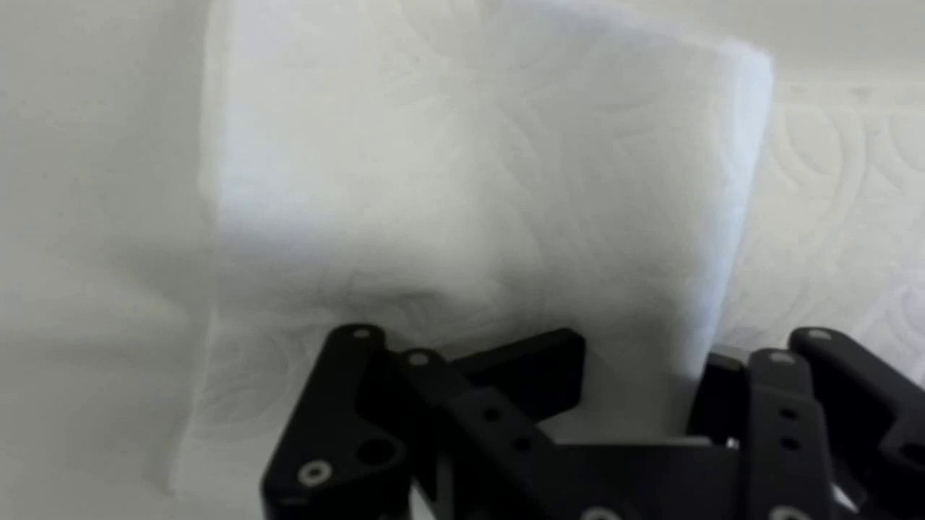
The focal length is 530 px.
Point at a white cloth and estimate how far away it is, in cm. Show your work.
Pixel: (483, 157)
Edges: (216, 242), (726, 281)
Size in the image = sqrt((726 - 216)**2 + (281 - 242)**2) = 511 px
Physical size ~ 13.0 cm
Depth = focal length * physical size / size in the image = 530 * 13.0 / 511 = 13.5 cm
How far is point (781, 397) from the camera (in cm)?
9.6
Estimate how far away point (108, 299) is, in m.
0.14
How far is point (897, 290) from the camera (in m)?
0.16
